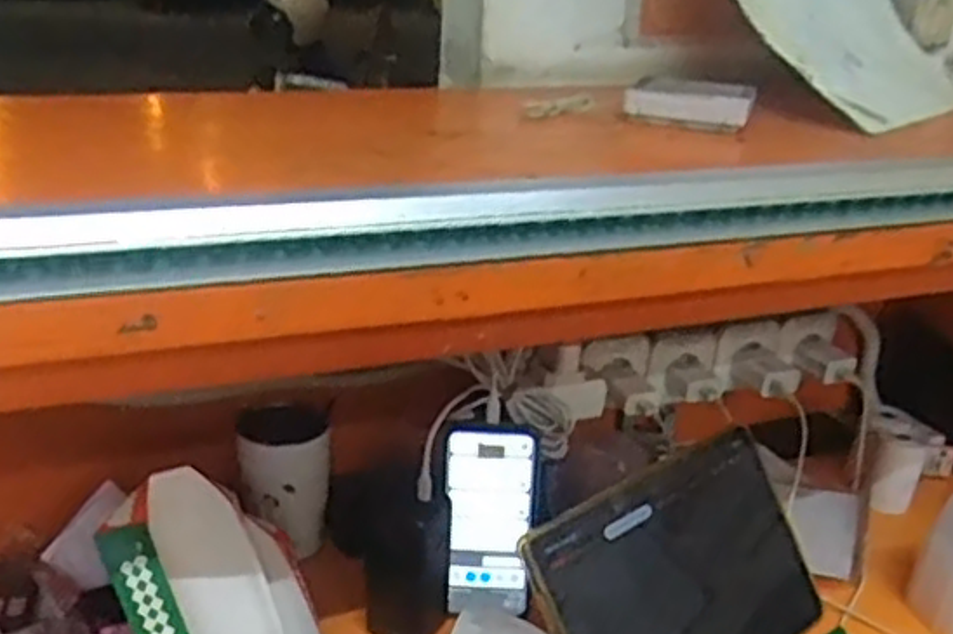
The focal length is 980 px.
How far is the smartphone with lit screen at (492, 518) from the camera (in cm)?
80.8
